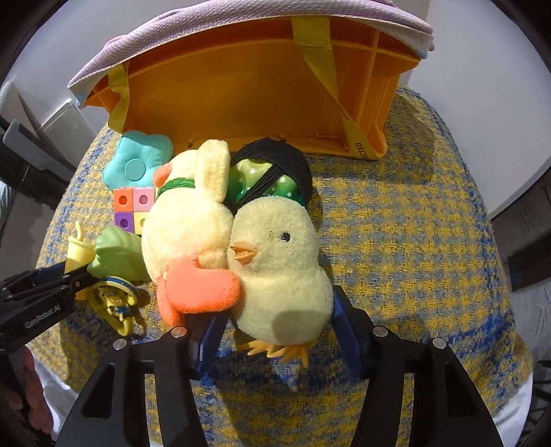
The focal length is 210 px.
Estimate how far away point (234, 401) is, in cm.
10.8
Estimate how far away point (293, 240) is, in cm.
8.7
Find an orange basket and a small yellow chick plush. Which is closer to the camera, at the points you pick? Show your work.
Orange basket: at (241, 89), depth ≈ 13.1 cm
Small yellow chick plush: at (282, 268), depth ≈ 8.5 cm
Depths: 8.5 < 13.1
Closer to the camera: small yellow chick plush
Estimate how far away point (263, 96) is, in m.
0.138
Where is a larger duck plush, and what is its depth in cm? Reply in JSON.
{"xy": [186, 237], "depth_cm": 9.6}
